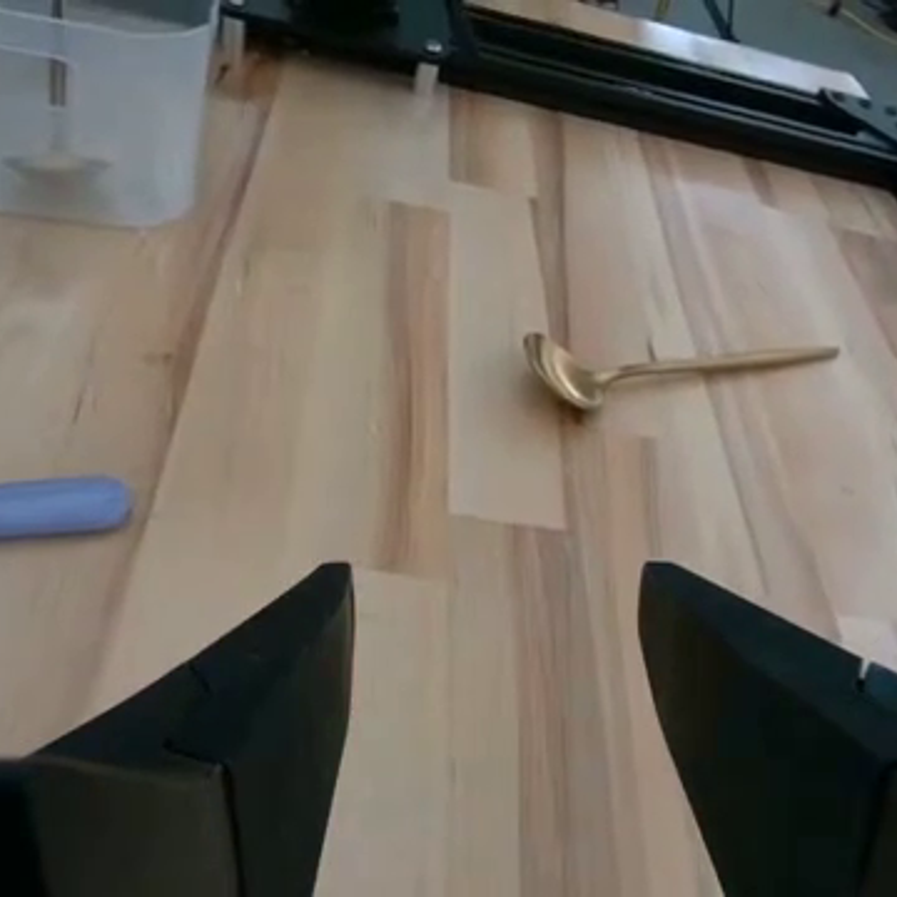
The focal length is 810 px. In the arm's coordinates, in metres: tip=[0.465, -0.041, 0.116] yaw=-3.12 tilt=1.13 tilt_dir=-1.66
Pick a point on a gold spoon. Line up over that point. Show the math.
Gold spoon: pixel (579, 384)
Where the gripper would land: (362, 860)
Gap right in the picture: about 0.069 m
Gap up in the picture: about 0.169 m
Picture right, in the arm's axes = (cos(yaw), sin(yaw)) = (cos(-3.12), sin(-3.12)) = (-1.000, -0.022)
Picture up, in the arm's axes = (-sin(yaw), cos(yaw)) = (0.022, -1.000)
Move = gap right * picture right + gap up * picture up = 0.069 * (-1.000, -0.022) + 0.169 * (0.022, -1.000) = (-0.065, -0.171) m
Goal = tip + move = (0.465, -0.041) + (-0.065, -0.171) = (0.400, -0.212) m
Length of the move = sqrt((-0.065)^2 + (-0.171)^2) = 0.183 m
Already lined up (within 0.02 m)? 0.183 >= 0.02, so no
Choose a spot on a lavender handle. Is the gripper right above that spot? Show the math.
Lavender handle: pixel (43, 507)
Where the gripper would land: (362, 860)
Gap right in the picture: about -0.099 m
Gap up in the picture: about 0.083 m
Picture right, in the arm's axes = (cos(yaw), sin(yaw)) = (cos(-3.12), sin(-3.12)) = (-1.000, -0.022)
Picture up, in the arm's axes = (-sin(yaw), cos(yaw)) = (0.022, -1.000)
Move = gap right * picture right + gap up * picture up = -0.099 * (-1.000, -0.022) + 0.083 * (0.022, -1.000) = (0.101, -0.081) m
Goal = tip + move = (0.465, -0.041) + (0.101, -0.081) = (0.566, -0.122) m
Length of the move = sqrt(0.101^2 + (-0.081)^2) = 0.129 m
Lined up (within 0.02 m)? 0.129 >= 0.02, so no
